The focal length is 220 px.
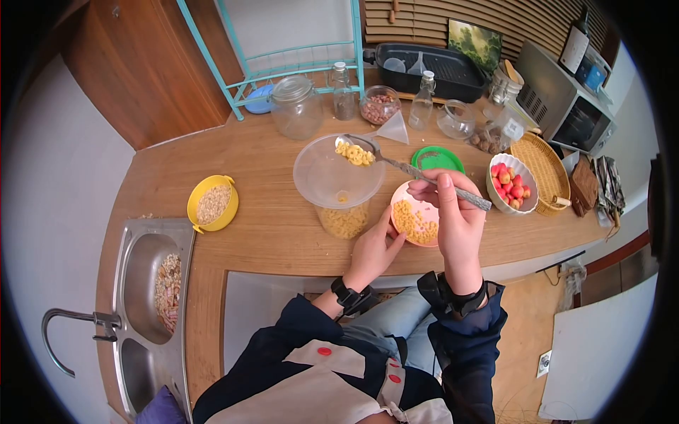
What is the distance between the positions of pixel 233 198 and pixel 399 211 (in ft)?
1.14

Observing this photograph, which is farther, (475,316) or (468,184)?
(475,316)

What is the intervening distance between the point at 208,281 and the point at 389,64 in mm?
699

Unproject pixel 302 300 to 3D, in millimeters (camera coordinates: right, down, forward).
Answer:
(-59, 171, 380)

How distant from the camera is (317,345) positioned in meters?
0.28

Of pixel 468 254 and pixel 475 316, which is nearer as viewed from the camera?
pixel 468 254

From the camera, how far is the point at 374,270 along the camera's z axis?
0.35 m

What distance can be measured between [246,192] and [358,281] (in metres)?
0.33

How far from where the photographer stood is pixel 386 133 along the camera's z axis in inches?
19.81

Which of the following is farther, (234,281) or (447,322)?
(234,281)

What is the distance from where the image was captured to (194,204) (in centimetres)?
43.2

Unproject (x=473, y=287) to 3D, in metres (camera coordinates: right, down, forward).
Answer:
(0.168, 0.094, 0.210)

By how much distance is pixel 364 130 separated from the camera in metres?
0.54

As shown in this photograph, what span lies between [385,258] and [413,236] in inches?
3.17

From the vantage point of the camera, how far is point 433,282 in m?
0.25

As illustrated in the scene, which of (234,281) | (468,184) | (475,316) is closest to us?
(468,184)

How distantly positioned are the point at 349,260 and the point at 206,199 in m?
0.35

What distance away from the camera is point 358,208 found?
0.41 meters

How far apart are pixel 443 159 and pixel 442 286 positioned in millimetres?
334

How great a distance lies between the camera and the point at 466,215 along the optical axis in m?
0.19

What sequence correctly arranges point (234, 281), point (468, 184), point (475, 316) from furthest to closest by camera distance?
1. point (234, 281)
2. point (475, 316)
3. point (468, 184)

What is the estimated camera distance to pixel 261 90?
21.76 inches

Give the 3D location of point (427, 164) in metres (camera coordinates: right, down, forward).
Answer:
(0.222, -0.105, 0.472)
